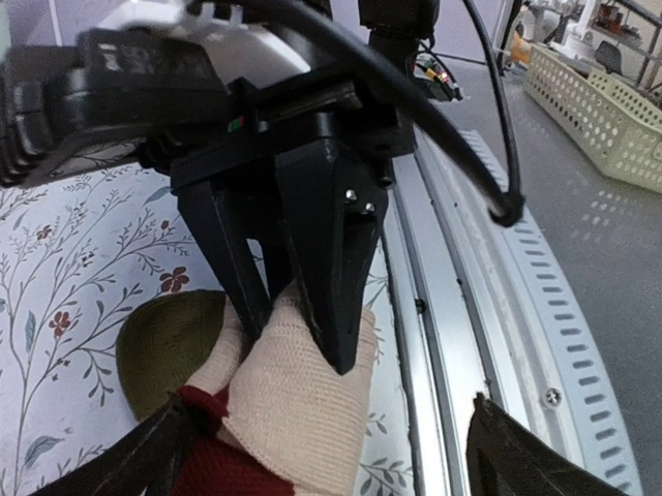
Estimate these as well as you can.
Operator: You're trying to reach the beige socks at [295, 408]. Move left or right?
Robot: Left.
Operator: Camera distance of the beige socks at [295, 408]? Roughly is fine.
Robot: 99 millimetres.
